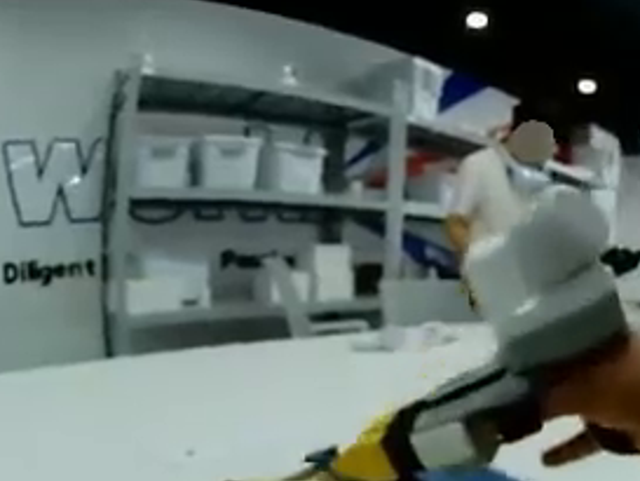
Question: Give the pixel coordinates of the broad white bench.
Answer: x=69, y=439

